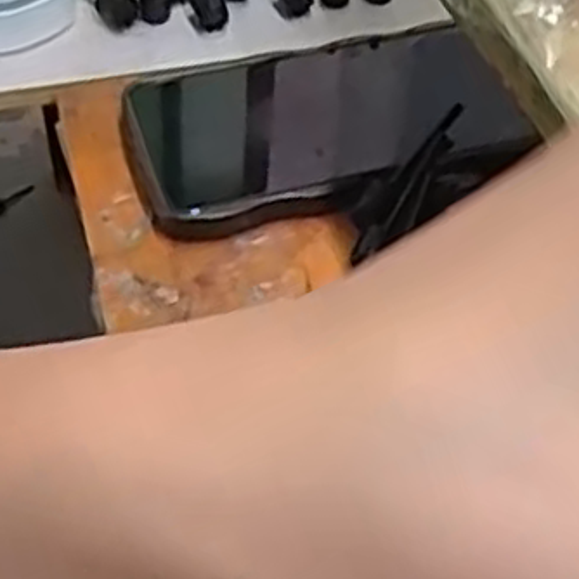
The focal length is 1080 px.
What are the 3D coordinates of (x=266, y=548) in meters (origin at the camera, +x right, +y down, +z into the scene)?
(-0.003, 0.033, 0.141)

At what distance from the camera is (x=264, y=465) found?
5.42 inches

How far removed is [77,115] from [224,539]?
12.76 inches

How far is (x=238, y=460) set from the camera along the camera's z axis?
14.0 centimetres

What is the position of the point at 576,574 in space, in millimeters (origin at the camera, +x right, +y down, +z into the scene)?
(33, 33, 127)

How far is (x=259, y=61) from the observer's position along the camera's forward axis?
0.447 meters

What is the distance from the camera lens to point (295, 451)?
13.6cm

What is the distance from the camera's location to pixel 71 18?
461mm

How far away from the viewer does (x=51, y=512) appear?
15.9cm

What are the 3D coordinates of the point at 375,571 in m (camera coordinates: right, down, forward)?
(0.011, 0.035, 0.137)

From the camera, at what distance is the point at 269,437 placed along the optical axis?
0.138 m

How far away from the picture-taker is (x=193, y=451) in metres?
0.145

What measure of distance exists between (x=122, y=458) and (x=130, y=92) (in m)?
0.298

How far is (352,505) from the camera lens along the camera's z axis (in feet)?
0.430
